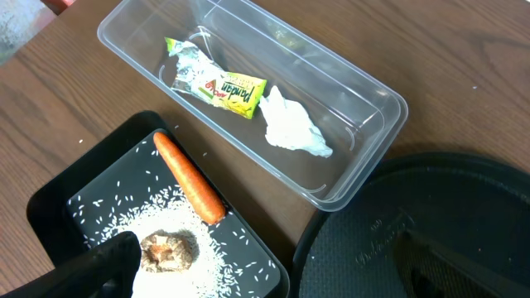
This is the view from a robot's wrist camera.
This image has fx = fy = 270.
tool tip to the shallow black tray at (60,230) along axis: 0.176 m
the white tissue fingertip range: 0.228 m
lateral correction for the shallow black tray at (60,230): left
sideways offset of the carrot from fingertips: 0.075 m to the left
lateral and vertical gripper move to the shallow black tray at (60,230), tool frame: 0.252 m to the left, then 0.160 m down
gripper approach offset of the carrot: 0.185 m
